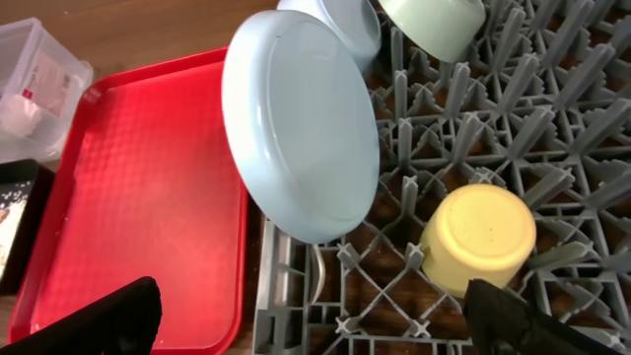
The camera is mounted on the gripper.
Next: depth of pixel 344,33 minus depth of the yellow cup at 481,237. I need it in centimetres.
10.1 centimeters
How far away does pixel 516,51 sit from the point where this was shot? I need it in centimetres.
36.0 centimeters
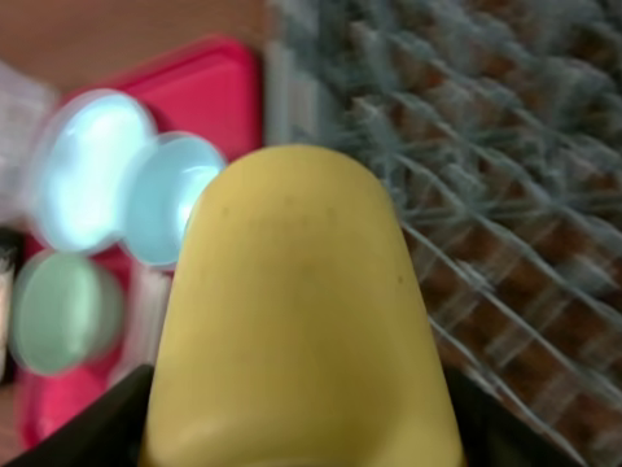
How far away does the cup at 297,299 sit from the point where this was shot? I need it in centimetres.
7.3 centimeters
